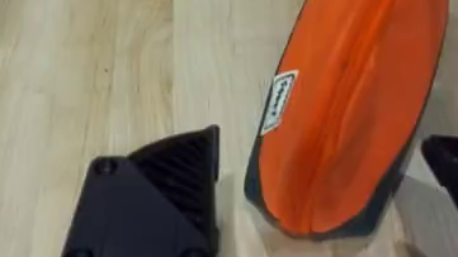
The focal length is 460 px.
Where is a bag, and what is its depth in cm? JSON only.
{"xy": [362, 62], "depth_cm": 20.5}
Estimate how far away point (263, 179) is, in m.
0.233
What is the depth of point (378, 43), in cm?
20.8
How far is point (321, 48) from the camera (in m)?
0.215
